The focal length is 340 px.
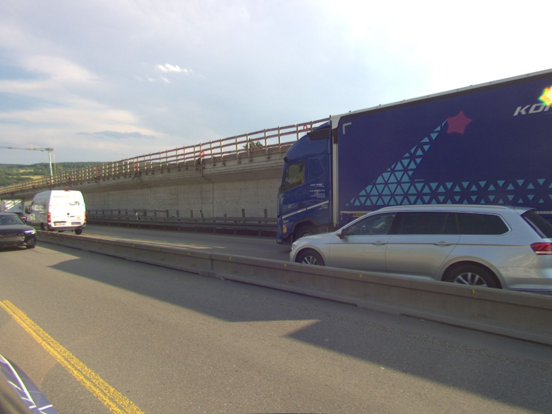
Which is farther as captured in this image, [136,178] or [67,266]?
[136,178]

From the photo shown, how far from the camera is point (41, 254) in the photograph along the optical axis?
41.6ft

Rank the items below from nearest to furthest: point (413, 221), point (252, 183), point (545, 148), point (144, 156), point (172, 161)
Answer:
point (413, 221)
point (545, 148)
point (252, 183)
point (172, 161)
point (144, 156)

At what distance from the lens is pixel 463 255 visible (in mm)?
4609

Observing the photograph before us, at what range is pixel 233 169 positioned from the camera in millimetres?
23015

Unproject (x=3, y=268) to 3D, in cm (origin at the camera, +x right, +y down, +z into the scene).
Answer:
(-729, 160, 954)

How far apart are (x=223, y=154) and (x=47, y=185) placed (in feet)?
142

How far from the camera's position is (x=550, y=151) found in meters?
6.35

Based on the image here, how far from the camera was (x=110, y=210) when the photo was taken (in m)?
36.2

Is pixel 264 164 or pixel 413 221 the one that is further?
pixel 264 164

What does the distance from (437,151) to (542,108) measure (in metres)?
2.04

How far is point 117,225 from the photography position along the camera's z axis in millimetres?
30378

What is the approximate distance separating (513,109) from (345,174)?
13.5 feet

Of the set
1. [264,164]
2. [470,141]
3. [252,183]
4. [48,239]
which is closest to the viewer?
[470,141]

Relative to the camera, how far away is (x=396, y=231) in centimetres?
580

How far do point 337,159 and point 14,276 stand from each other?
8.40 m

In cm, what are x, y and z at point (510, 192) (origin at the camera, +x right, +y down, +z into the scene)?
(477, -28, 681)

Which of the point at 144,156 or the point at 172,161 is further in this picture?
the point at 144,156

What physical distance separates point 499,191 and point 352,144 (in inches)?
147

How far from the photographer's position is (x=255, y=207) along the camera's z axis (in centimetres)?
2319

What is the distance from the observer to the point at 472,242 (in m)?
4.54

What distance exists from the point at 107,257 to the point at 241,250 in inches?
167

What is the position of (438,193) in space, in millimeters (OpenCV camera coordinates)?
(3737, -301, 7773)
